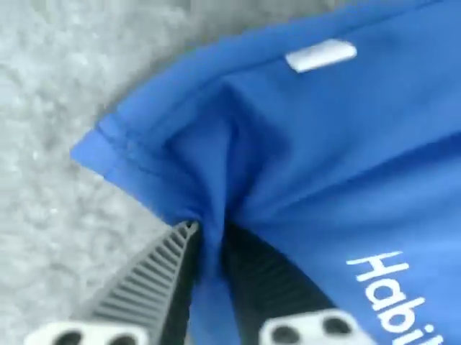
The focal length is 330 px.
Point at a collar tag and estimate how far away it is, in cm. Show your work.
Position in the image: (320, 54)
Edge pixels: (288, 64), (353, 45)
Size in the image = sqrt((353 - 288)^2 + (64 - 45)^2) = 68 px
Actual size ≈ 2.3 cm
Distance = focal length * actual size / size in the image = 330 * 2.3 / 68 = 11.2 cm
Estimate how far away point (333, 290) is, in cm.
14.5
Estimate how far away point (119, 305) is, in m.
0.084
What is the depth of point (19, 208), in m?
0.149
